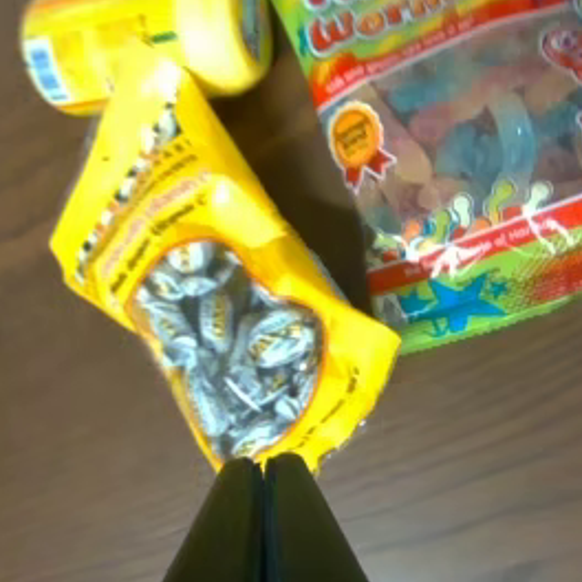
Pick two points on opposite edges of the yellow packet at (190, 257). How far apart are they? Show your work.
True span: about 15.4 cm
Endpoints: (95, 138), (340, 444)
Span in pixels = sqrt((340 - 95)^2 + (444 - 138)^2) = 392 px
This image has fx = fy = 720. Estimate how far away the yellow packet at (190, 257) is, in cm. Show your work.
Depth = focal length * true span / span in pixels = 720 * 15.4 / 392 = 28.3 cm
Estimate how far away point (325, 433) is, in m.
0.248
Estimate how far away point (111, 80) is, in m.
0.277
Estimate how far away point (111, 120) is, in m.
0.285
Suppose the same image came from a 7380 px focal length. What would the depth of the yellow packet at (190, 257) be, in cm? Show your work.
Depth = focal length * true span / span in pixels = 7380 * 15.4 / 392 = 289.9 cm
